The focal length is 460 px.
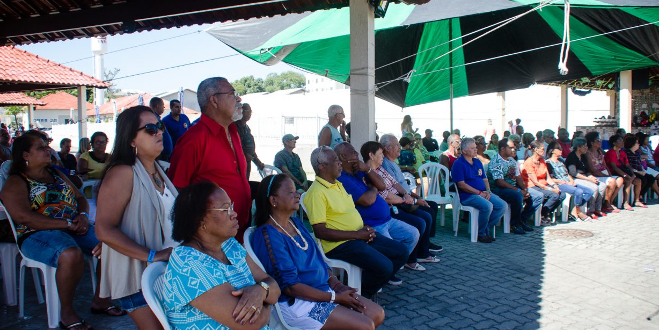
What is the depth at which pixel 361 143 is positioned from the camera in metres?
5.23

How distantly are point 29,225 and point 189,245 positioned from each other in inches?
78.6

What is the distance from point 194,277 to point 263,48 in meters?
6.77

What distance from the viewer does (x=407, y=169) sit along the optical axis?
809 cm

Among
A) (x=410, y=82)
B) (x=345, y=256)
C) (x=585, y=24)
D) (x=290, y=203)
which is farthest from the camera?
(x=410, y=82)

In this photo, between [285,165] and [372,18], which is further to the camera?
[285,165]

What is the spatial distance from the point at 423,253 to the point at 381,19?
443 cm

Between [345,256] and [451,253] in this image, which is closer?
[345,256]

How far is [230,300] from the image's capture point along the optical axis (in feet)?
6.42

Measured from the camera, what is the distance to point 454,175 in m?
6.52

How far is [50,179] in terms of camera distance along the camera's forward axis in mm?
3534

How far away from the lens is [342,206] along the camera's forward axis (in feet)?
12.6

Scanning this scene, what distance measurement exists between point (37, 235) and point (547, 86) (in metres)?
27.9

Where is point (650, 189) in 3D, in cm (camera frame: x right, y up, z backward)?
(689, -52, -990)

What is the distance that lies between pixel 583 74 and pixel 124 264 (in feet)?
38.2

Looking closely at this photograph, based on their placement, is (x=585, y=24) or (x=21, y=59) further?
(x=21, y=59)

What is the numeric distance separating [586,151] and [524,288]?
16.3 ft

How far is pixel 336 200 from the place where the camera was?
150 inches

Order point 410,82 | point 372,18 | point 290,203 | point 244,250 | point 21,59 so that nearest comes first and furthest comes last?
point 244,250
point 290,203
point 372,18
point 410,82
point 21,59

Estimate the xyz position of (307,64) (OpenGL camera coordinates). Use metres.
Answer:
(-0.50, 2.25, -10.24)

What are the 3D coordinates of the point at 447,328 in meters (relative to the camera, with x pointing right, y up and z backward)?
(0.92, -1.27, -3.59)

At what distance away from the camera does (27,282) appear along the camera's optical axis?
4491mm

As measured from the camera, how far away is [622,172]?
861 cm
